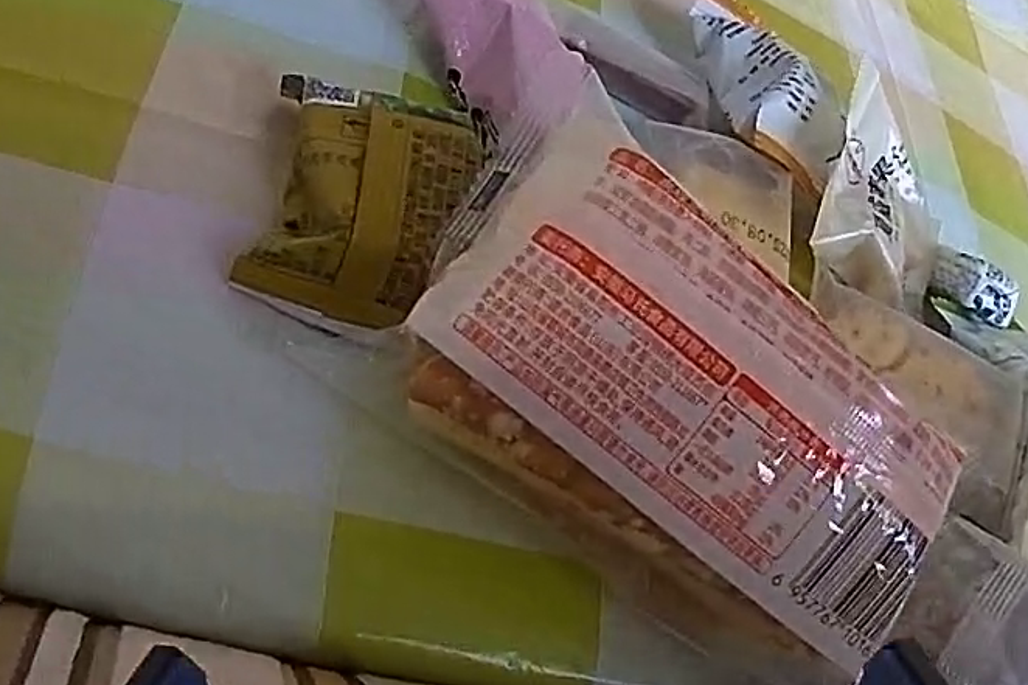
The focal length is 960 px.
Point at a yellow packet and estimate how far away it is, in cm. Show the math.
Position in the image: (381, 170)
Endpoints: (310, 324), (403, 103)
Size in pixels = sqrt((403 - 310)^2 + (324 - 103)^2) = 240 px
Physical size ≈ 4.9 cm
Depth = focal length * physical size / size in pixels = 960 * 4.9 / 240 = 19.6 cm
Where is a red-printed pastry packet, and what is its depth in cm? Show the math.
Position in the image: (606, 351)
Endpoints: (478, 226), (913, 577)
Size in pixels = sqrt((913 - 478)^2 + (577 - 226)^2) = 559 px
Physical size ≈ 9.9 cm
Depth = focal length * physical size / size in pixels = 960 * 9.9 / 559 = 17.0 cm
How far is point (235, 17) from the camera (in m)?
0.206
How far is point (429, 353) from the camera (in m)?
0.159
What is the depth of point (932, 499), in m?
0.164
